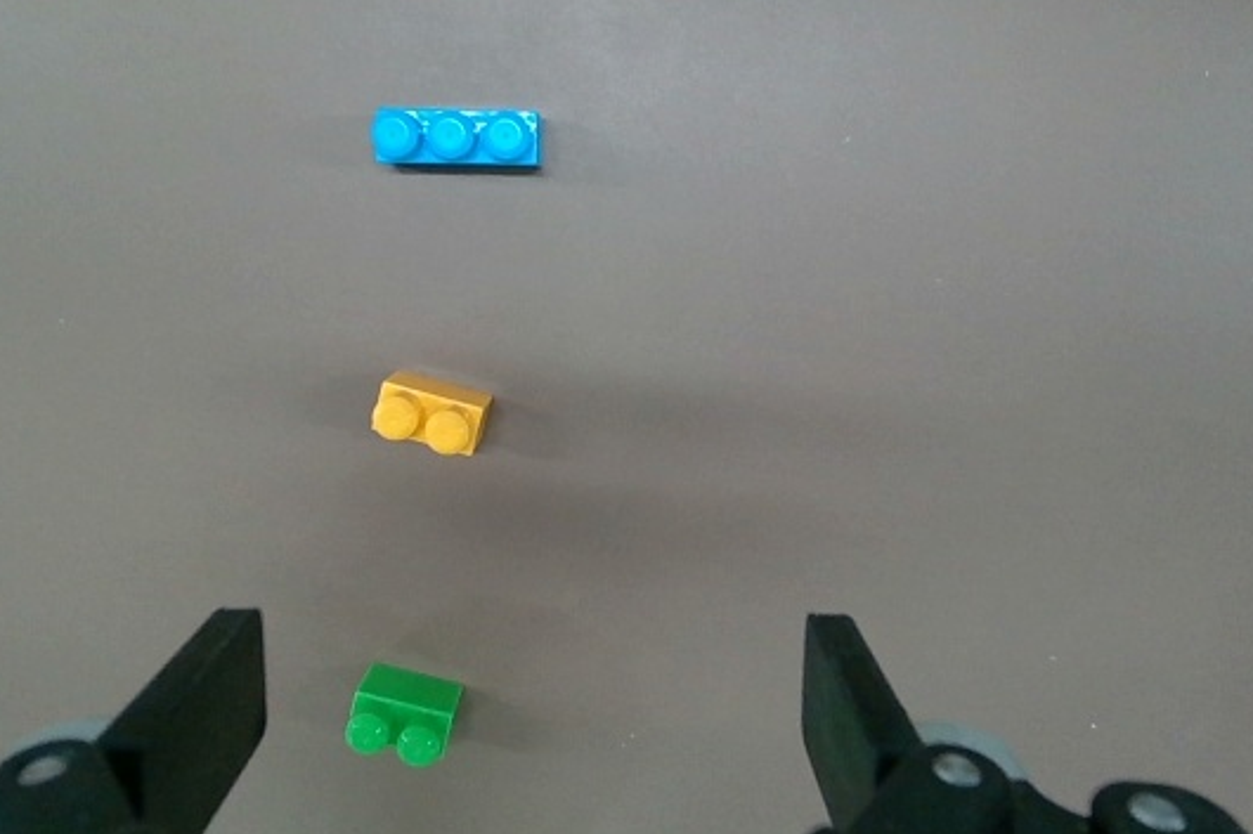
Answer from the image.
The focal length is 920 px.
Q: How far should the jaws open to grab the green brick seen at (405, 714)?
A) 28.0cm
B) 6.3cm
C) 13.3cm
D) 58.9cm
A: B) 6.3cm
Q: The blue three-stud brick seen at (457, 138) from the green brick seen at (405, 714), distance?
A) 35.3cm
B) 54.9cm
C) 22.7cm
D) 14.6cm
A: A) 35.3cm
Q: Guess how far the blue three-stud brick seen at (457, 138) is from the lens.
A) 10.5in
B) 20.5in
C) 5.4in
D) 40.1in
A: B) 20.5in
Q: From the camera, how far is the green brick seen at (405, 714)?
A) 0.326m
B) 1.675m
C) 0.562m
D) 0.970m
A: C) 0.562m
